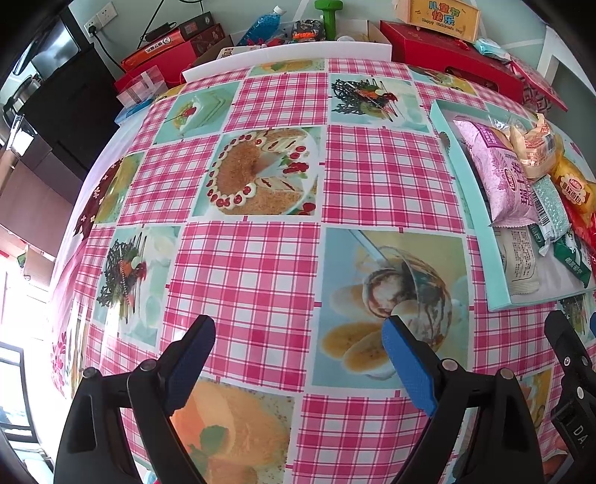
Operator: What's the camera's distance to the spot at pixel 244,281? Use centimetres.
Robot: about 16.7 centimetres
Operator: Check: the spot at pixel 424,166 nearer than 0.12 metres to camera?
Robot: nope
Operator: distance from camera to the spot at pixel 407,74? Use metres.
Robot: about 0.233 metres
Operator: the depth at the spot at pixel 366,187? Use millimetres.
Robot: about 182 millimetres
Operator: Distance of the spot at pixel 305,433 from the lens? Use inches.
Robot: about 4.8 inches
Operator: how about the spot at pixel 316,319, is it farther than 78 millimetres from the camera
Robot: yep
